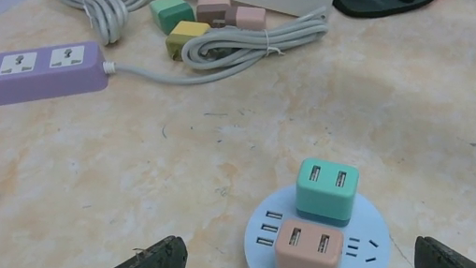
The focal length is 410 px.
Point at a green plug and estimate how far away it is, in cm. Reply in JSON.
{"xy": [171, 10], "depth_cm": 49.1}
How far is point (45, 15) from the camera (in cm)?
53.5
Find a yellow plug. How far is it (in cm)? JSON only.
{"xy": [188, 30], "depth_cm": 46.4}
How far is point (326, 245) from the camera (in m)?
0.25
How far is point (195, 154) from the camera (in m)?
0.39
